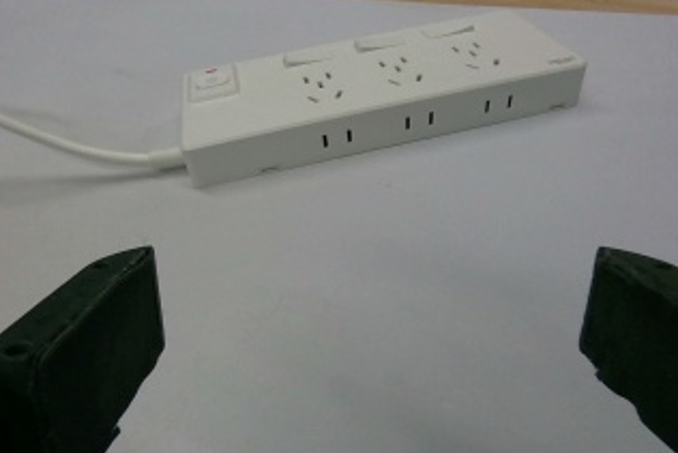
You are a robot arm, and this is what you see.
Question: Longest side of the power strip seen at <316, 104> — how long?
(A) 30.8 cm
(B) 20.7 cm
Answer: (B)

